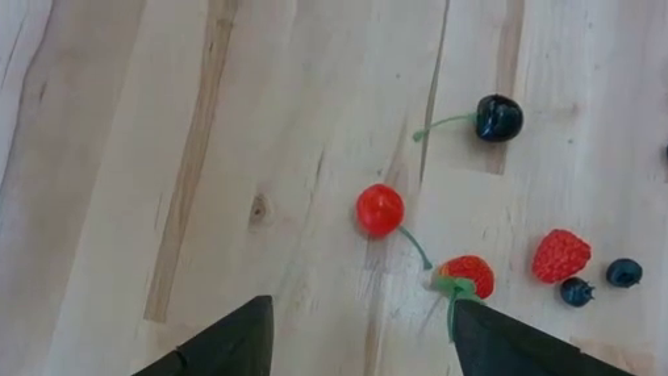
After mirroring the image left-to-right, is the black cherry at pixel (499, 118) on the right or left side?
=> left
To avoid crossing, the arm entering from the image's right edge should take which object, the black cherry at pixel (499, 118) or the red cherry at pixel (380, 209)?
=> the black cherry
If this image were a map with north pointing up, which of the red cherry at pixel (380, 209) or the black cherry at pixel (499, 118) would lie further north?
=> the black cherry
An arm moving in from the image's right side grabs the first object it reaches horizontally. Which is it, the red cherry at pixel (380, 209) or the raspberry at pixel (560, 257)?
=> the raspberry
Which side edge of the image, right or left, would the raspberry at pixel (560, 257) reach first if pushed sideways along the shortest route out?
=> right
